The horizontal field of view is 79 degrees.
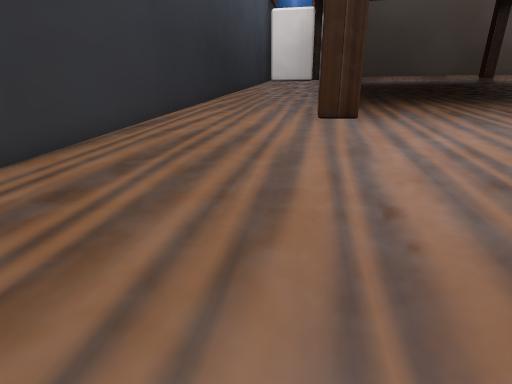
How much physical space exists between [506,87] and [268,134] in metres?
1.685

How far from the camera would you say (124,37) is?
2.094 feet

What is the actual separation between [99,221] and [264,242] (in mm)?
135

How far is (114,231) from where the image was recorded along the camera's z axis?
23.0 cm

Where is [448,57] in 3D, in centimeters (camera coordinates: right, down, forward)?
(225.6, -157.6, 361.7)

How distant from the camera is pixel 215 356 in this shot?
0.128 metres

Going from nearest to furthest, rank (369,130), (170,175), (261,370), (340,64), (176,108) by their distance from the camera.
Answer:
(261,370) → (170,175) → (369,130) → (340,64) → (176,108)

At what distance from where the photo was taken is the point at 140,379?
0.119m

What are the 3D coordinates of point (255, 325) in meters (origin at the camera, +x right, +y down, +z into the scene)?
(0.000, 0.062, 0.143)

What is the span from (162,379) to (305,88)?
6.097 ft

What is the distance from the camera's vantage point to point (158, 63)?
0.787 m

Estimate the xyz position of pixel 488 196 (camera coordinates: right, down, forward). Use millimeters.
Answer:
(210, 4, 278)

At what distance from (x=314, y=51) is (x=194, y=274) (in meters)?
3.037

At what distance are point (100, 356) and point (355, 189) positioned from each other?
0.246 meters

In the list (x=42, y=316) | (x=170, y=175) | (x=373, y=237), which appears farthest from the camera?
(x=170, y=175)

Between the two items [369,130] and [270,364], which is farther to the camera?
[369,130]

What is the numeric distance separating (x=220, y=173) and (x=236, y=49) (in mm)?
1455

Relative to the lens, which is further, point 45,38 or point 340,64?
point 340,64

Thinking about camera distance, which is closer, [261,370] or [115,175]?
[261,370]

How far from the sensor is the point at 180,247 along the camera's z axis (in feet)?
0.680

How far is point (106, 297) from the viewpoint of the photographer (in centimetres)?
16.3

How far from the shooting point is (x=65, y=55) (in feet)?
1.595

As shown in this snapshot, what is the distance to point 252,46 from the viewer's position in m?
2.059
